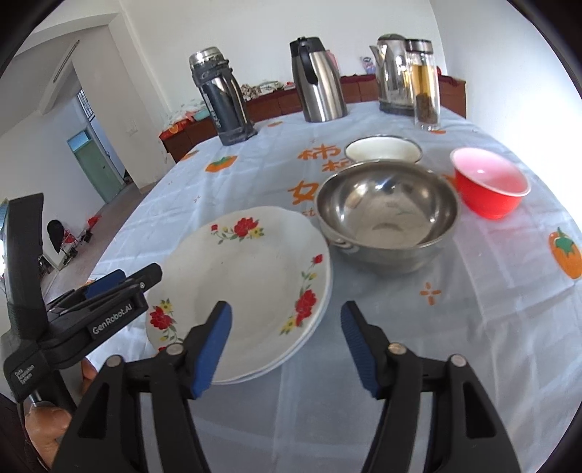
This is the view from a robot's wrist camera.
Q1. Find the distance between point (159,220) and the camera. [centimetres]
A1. 41.2 cm

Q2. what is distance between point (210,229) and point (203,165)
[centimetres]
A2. 41.2 cm

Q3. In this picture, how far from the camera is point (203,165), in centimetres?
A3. 56.4 cm

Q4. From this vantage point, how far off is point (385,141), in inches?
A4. 10.9 in

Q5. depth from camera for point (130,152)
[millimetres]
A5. 2939 mm

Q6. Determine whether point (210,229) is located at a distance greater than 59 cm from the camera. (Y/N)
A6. N

